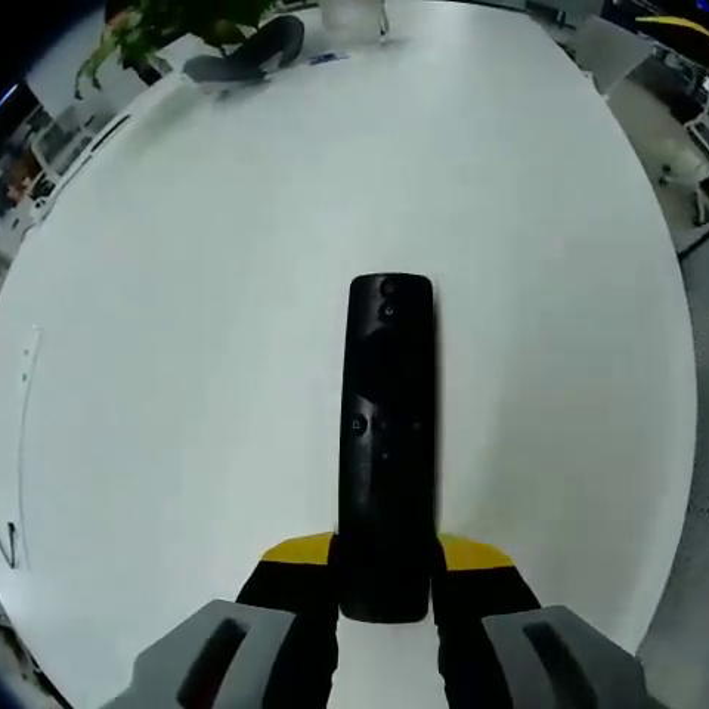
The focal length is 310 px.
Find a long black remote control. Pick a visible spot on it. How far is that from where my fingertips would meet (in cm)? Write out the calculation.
Where the fingertips would meet: at (386, 500), depth ≈ 12.4 cm
Long black remote control: at (386, 542), depth ≈ 10.1 cm
Ahead = object depth − fingertip depth = 10.1 − 12.4 = -2.3 cm
Right of the fingertips ≈ 0.0 cm
Down from the fingertips ≈ 0.8 cm
Distance = √(ahead² + right² + down²) = √((-2.3)² + 0.0² + 0.8²) = 2.4 cm
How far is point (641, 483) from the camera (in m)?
0.119
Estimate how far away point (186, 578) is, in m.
0.122
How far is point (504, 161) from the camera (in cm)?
17.0
